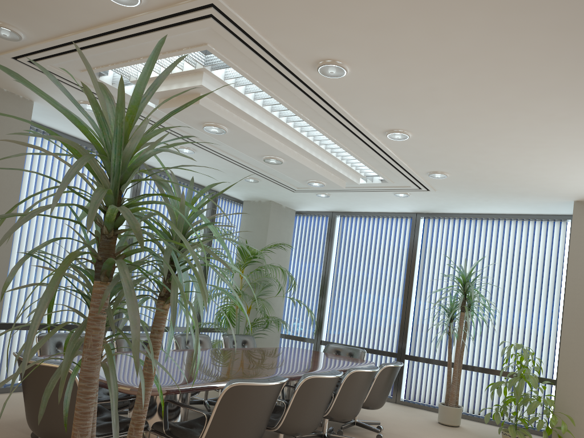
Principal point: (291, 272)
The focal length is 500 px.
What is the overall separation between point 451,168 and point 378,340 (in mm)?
3663

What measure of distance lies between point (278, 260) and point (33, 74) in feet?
17.1

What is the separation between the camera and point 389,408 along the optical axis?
747 cm

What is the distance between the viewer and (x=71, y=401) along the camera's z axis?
3152 millimetres

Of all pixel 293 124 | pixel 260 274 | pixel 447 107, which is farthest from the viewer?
pixel 260 274

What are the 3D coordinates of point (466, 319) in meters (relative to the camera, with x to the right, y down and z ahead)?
(2.42, 0.65, 6.97)

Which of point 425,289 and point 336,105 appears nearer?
point 336,105

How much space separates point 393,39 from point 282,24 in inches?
26.4

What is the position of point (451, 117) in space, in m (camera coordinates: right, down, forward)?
(1.30, -1.25, 4.08)

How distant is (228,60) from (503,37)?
1.79 m

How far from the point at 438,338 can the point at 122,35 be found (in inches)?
216

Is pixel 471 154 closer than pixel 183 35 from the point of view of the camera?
No

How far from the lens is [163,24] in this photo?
314 centimetres

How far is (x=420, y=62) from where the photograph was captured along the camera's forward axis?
3245 mm

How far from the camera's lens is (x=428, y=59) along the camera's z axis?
319 cm

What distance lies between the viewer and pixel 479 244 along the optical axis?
7648 mm

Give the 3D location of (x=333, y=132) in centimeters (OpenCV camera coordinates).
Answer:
(40, -133, 476)

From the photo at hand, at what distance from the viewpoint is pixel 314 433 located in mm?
5127

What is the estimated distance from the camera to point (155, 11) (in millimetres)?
3003

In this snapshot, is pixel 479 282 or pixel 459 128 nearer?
pixel 459 128

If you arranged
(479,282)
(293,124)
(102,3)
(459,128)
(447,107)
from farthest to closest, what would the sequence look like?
(479,282), (293,124), (459,128), (447,107), (102,3)

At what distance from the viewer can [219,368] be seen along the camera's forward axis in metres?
4.36

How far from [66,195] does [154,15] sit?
12.3ft
